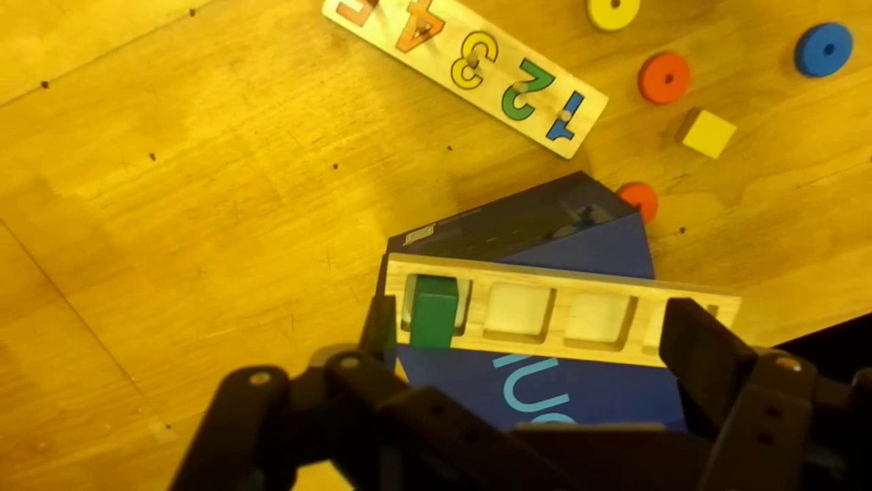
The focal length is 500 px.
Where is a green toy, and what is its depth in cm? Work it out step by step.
Position in the image: (434, 316)
Opposite edges: (431, 348), (438, 276)
Apparent size = √((438 - 431)² + (348 - 276)²) = 72 px
Physical size ≈ 4.2 cm
Depth = focal length · physical size / apparent size = 500 · 4.2 / 72 = 29.2 cm
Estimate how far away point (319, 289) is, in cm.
44.0
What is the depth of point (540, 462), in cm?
7.6
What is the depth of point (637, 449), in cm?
9.0
